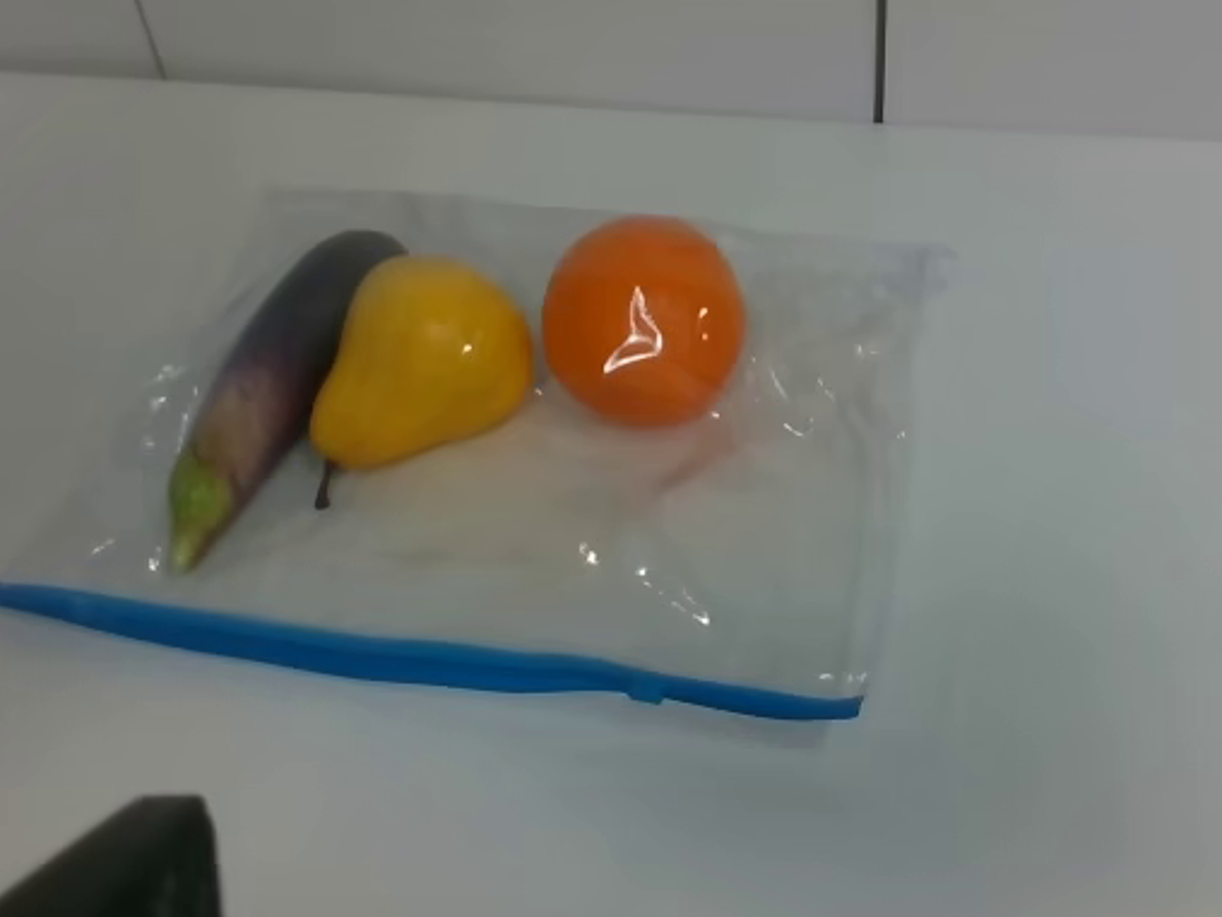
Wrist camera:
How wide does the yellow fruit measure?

67 mm

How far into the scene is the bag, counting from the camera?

511 mm

